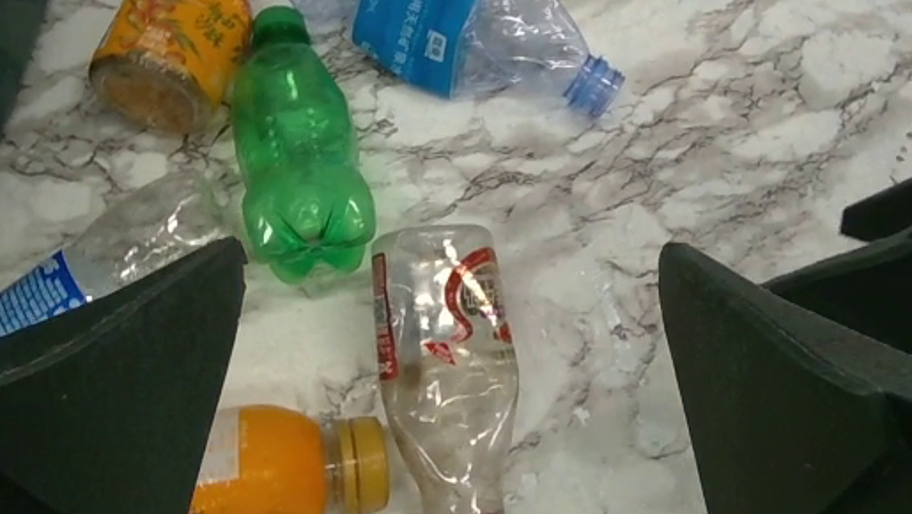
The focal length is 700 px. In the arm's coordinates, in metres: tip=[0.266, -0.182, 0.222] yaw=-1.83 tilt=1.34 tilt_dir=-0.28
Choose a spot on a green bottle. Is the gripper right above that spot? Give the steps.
Green bottle: at (309, 204)
Spot straight below the gripper: (432, 386)
Error right in the picture ~ -0.056 m
Error up in the picture ~ 0.071 m
Picture right, in the arm's axes = (cos(yaw), sin(yaw)) = (cos(-1.83), sin(-1.83)) = (-0.256, -0.967)
Picture up, in the arm's axes = (-sin(yaw), cos(yaw)) = (0.967, -0.256)
Move = error right * picture right + error up * picture up = -0.056 * (-0.256, -0.967) + 0.071 * (0.967, -0.256) = (0.083, 0.036) m
Goal = tip + move = (0.266, -0.182) + (0.083, 0.036) = (0.349, -0.146) m
Distance to move = sqrt(0.083**2 + 0.036**2) = 0.090 m
Lined up (within 0.02 m)? 0.090 >= 0.02, so no
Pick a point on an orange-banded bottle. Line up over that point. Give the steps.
Orange-banded bottle: at (282, 470)
Spot straight below the gripper: (432, 386)
Error right in the picture ~ -0.058 m
Error up in the picture ~ -0.034 m
Picture right, in the arm's axes = (cos(yaw), sin(yaw)) = (cos(-1.83), sin(-1.83)) = (-0.256, -0.967)
Picture up, in the arm's axes = (-sin(yaw), cos(yaw)) = (0.967, -0.256)
Move = error right * picture right + error up * picture up = -0.058 * (-0.256, -0.967) + (-0.034) * (0.967, -0.256) = (-0.018, 0.065) m
Goal = tip + move = (0.266, -0.182) + (-0.018, 0.065) = (0.248, -0.117) m
Distance to move = sqrt((-0.018)**2 + 0.065**2) = 0.067 m
Lined up before moving (within 0.02 m)? 0.067 >= 0.02, so no
